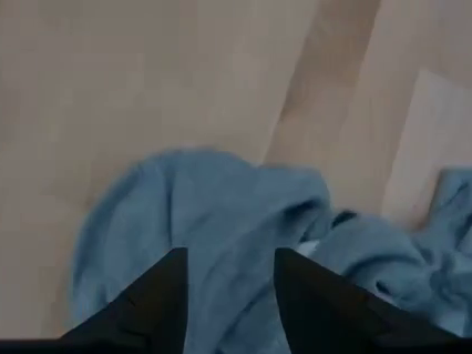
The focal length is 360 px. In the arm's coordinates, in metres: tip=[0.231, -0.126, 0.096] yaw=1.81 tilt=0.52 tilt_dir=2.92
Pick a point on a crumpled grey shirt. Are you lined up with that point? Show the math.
Crumpled grey shirt: pixel (265, 239)
Where the gripper would land: (176, 256)
Error right in the picture ≈ 0.041 m
Error up in the picture ≈ 0.009 m
Picture right, in the arm's axes = (cos(yaw), sin(yaw)) = (cos(1.81), sin(1.81)) = (-0.237, 0.972)
Picture up, in the arm's axes = (-sin(yaw), cos(yaw)) = (-0.972, -0.237)
Move = error right × picture right + error up × picture up = 0.041 × (-0.237, 0.972) + 0.009 × (-0.972, -0.237) = (-0.018, 0.038) m
Goal = tip + move = (0.231, -0.126) + (-0.018, 0.038) = (0.213, -0.088) m
Distance to move = √((-0.018)² + 0.038²) = 0.042 m
Lined up (within 0.02 m)? 0.042 ≥ 0.02, so no
